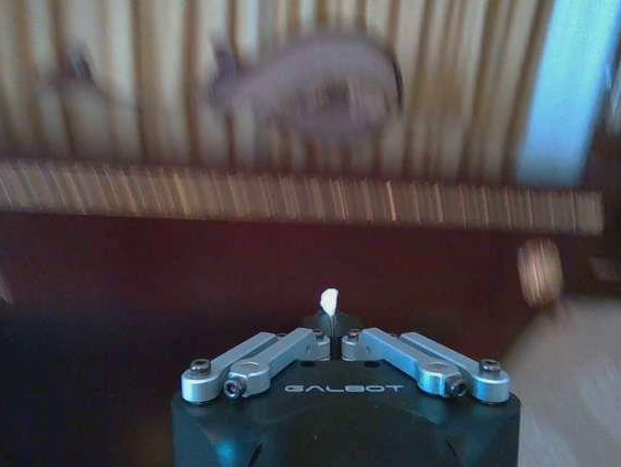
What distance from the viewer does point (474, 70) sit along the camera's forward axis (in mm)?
2034

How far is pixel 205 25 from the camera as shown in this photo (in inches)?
77.18

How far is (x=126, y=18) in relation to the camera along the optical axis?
189.6 centimetres

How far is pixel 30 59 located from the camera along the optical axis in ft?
6.43

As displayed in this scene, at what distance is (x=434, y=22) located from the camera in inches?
77.83

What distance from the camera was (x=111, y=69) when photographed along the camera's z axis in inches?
78.28

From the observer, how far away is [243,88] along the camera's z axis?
160.9cm

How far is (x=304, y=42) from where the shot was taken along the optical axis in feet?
5.13

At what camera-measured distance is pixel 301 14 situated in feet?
6.42
